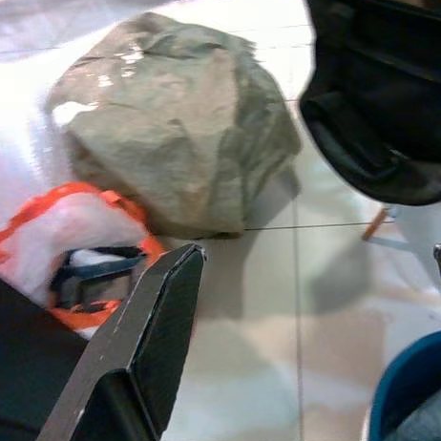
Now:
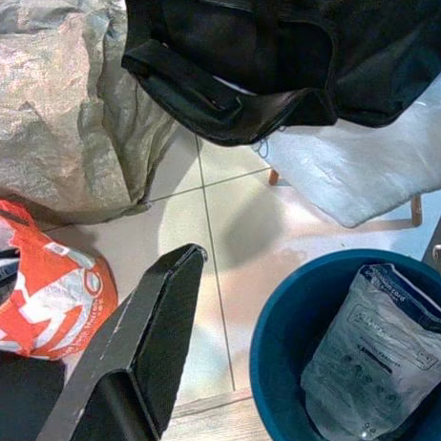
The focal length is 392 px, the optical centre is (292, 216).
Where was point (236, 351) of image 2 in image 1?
[307, 402]
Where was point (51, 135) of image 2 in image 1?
[190, 152]
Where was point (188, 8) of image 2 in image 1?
[380, 71]
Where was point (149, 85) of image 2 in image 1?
[314, 129]
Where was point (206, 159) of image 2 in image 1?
[303, 202]
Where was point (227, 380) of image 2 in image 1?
[295, 431]
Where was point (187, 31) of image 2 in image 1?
[368, 91]
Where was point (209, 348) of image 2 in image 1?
[281, 392]
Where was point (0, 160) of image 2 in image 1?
[140, 165]
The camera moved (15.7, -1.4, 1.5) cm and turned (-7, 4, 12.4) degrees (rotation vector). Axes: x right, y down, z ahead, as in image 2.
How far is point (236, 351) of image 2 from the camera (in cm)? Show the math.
Match in image 1: (307, 402)
Lens distortion: small
Corrected for the turn = (307, 402) rotated by (7, -4, -12.4) degrees = (312, 342)
Shift in x = 312 - 236 = 76 px
Pixels from centre = 312 - 292 = 20 px
Depth = (focal length * move right - pixels from centre * move ahead) / shift = (392 * 15.7 - 20 * 1.5) / 76 = (6154.4 - 30) / 76 = 6124.4 / 76 = 80.6 cm
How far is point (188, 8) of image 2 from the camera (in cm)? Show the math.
Match in image 1: (380, 71)
Lens distortion: small
Corrected for the turn = (380, 71) rotated by (7, -4, -12.4) degrees = (316, 2)
Shift in x = 316 - 188 = 128 px
Pixels from centre = 316 - 292 = 24 px
Depth = (focal length * move right - pixels from centre * move ahead) / shift = (392 * 15.7 - 24 * 1.5) / 128 = (6154.4 - 36) / 128 = 6118.4 / 128 = 47.8 cm
